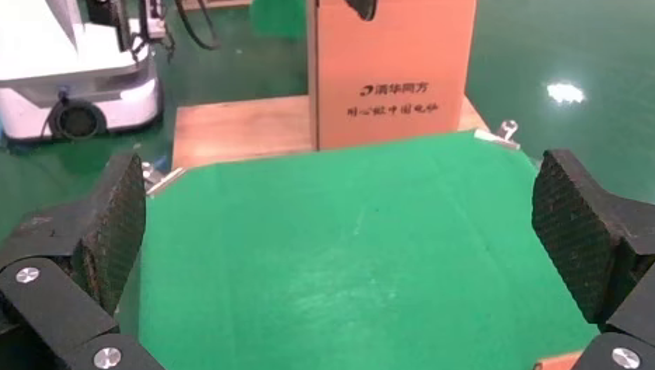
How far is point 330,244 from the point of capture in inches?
32.98

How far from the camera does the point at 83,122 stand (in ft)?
7.120

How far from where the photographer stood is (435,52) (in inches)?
60.17

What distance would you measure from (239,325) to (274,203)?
0.226 metres

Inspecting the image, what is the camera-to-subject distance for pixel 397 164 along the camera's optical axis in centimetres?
98.1

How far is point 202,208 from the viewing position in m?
0.898

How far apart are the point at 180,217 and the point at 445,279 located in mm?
378

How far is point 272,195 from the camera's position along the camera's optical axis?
922 mm

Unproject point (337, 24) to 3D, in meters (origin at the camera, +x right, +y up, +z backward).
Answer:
(0.022, 0.394, -1.478)

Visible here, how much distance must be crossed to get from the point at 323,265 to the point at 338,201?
134 mm

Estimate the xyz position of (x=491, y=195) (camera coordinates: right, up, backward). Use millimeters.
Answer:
(242, -14, -920)

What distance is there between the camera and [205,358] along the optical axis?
0.693 metres

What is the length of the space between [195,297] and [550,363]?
0.408 metres

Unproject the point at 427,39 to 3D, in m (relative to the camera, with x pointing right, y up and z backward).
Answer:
(0.245, 0.361, -1.504)

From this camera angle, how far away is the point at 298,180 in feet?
3.121

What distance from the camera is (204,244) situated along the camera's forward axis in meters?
0.837

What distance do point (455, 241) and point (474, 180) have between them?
148 mm
